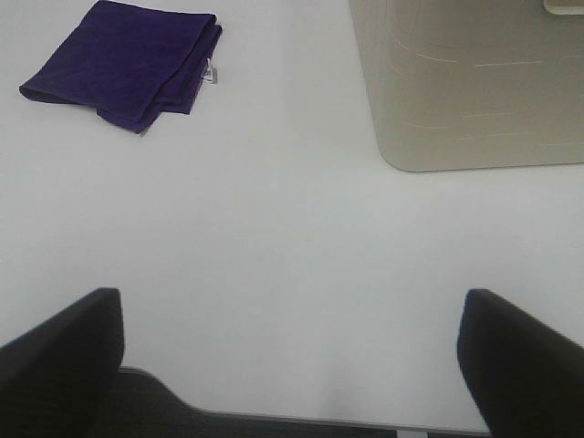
How do I get my jaws over to the towel @ (132, 61)? Need all three directions.
Options: 158 mm right, then 39 mm up, then 402 mm forward | 158 mm right, then 39 mm down, then 402 mm forward | 158 mm left, then 39 mm down, then 402 mm forward | 158 mm left, then 39 mm up, then 402 mm forward

158 mm left, then 39 mm up, then 402 mm forward

